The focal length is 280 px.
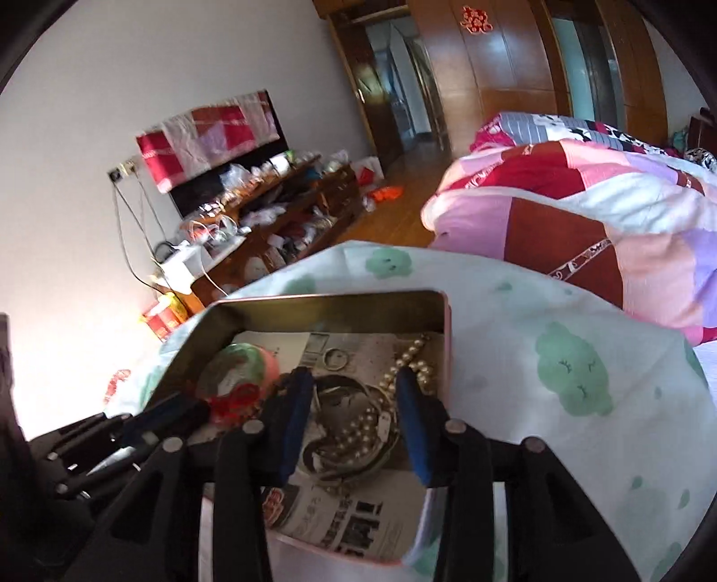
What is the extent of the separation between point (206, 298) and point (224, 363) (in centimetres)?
96.8

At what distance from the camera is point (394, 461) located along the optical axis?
0.130 m

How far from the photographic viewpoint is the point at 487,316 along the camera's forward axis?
0.180 m

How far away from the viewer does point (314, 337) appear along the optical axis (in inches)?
8.79

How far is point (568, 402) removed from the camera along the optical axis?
0.371 ft

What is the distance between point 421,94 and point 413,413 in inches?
166.78

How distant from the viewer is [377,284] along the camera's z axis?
0.798 feet

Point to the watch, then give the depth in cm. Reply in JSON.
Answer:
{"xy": [345, 430], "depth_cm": 14.4}

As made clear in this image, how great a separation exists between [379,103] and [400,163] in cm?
84.4

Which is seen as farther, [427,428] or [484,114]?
[484,114]

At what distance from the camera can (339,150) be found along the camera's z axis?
89.47 inches

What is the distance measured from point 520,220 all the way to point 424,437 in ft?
1.207

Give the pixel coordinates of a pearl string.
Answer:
(412, 358)

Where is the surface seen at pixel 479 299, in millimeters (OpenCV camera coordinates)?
(99, -5, 193)

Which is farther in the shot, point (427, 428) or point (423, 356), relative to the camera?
point (423, 356)

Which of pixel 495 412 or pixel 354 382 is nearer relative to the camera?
pixel 495 412

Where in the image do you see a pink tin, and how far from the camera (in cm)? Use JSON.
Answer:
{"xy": [332, 300], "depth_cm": 19.4}

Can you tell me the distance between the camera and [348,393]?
169 mm

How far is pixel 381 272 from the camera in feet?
0.833

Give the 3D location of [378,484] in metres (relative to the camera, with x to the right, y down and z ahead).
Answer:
(0.015, 0.095, 0.123)
